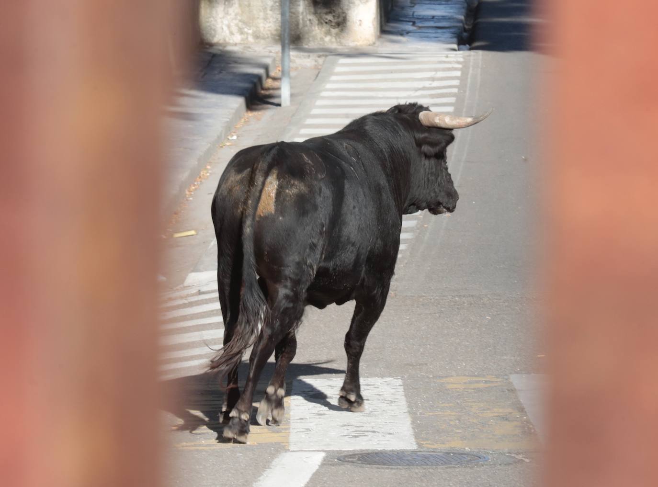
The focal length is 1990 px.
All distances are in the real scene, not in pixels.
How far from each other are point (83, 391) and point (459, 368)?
12478mm

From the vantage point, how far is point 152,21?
2.07 meters

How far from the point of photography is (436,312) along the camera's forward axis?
1711 cm

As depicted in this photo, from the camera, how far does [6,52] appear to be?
1.92m

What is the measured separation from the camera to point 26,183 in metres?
1.98

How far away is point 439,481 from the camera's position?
1070 centimetres

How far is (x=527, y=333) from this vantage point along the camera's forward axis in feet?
52.1

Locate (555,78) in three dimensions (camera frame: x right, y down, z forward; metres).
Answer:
(0.24, -0.17, 2.08)

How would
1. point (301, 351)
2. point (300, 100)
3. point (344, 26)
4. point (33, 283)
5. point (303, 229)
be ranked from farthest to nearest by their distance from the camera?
point (344, 26) → point (300, 100) → point (301, 351) → point (303, 229) → point (33, 283)

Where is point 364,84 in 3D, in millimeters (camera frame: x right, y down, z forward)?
(580, -2621, 32844)

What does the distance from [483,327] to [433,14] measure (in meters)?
29.7

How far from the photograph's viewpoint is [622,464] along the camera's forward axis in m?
2.18

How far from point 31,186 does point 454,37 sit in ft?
129

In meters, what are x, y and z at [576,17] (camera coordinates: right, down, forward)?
(0.25, -0.23, 2.04)

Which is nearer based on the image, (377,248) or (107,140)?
(107,140)

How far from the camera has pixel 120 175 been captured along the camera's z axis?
2111 mm

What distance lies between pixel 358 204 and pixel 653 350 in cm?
1033

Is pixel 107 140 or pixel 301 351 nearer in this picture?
pixel 107 140

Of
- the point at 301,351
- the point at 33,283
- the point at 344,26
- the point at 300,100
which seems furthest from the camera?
the point at 344,26

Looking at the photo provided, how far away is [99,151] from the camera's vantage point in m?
2.08

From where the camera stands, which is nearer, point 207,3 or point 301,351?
point 301,351

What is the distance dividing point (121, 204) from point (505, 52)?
36.0 metres

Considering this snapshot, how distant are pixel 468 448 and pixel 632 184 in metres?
9.68
